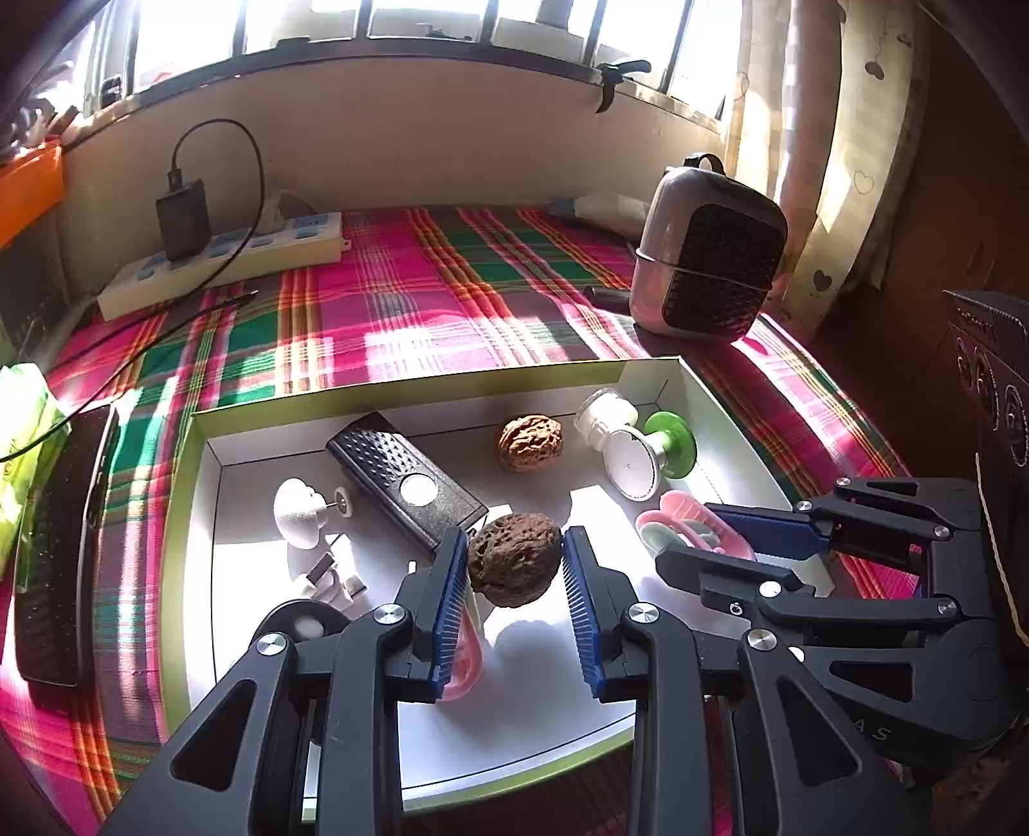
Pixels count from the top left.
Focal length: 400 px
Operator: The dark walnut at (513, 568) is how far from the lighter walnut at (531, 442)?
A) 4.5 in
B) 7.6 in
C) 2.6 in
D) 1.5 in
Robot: C)
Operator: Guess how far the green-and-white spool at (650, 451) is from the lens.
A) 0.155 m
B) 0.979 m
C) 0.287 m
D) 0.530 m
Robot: A)
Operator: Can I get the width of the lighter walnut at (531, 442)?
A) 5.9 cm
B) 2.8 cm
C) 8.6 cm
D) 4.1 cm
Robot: B)
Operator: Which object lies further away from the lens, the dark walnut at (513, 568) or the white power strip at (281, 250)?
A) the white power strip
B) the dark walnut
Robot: A)
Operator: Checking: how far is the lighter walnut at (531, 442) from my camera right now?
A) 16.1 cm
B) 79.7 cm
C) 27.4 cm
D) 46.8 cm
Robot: A)
